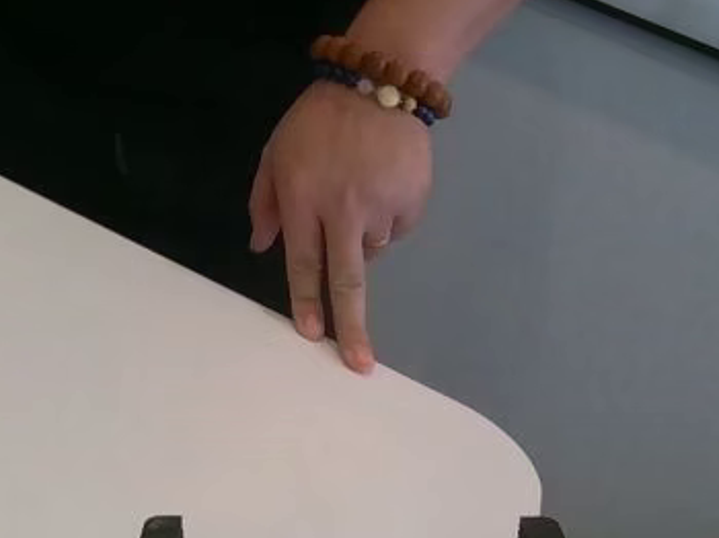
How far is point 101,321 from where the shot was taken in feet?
1.261

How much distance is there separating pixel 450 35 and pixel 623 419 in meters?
1.020

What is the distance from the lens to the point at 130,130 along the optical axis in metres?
0.602

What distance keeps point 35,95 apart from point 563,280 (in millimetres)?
883

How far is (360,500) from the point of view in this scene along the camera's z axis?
343mm

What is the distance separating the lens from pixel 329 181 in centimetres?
42.0

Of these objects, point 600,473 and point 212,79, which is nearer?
point 212,79

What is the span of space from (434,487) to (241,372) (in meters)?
0.107

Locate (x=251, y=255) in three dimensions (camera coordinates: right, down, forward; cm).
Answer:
(-8.7, -1.0, 65.0)

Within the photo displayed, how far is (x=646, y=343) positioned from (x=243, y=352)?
1.000 m

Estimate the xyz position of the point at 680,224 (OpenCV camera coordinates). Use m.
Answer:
(0.461, -0.062, 1.211)

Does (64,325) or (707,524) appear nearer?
(64,325)

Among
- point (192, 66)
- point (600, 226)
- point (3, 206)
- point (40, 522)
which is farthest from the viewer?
point (600, 226)

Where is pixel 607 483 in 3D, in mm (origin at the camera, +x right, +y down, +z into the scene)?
(412, 360, 1368)

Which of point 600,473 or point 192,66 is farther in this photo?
point 600,473

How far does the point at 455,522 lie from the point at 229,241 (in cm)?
34.8

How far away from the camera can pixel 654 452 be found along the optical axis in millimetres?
1329

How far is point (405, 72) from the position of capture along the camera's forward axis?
429mm

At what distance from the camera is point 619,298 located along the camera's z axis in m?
1.264

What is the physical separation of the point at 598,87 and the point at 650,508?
0.695 meters

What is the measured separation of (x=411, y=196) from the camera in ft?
1.401

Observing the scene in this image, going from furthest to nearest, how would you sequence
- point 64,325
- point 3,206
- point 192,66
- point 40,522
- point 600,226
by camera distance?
point 600,226 → point 192,66 → point 3,206 → point 64,325 → point 40,522

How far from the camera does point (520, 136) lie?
48.17 inches
